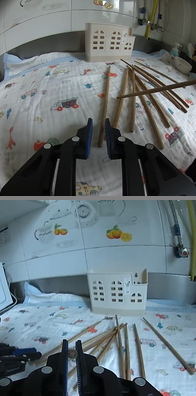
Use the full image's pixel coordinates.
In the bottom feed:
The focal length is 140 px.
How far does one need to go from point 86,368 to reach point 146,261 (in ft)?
1.667

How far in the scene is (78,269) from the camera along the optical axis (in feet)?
1.914

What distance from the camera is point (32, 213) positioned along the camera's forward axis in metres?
0.513

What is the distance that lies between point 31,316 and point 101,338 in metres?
0.315

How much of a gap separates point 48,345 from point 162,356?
284 millimetres

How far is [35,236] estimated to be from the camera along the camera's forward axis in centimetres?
55.8

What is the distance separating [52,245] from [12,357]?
51.5 centimetres

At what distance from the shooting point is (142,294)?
0.411 metres

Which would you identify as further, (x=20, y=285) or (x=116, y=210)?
(x=20, y=285)

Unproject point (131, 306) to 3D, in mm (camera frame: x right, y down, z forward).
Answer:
(109, 24, 429)

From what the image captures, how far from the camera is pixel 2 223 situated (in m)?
0.507

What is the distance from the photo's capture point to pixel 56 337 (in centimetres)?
35.6

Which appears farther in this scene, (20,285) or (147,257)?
(20,285)

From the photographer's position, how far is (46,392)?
0.186 feet

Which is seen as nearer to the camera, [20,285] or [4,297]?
[4,297]

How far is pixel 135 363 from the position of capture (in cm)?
25.2

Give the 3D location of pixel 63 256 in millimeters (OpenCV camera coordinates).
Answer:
(-148, -190, 573)
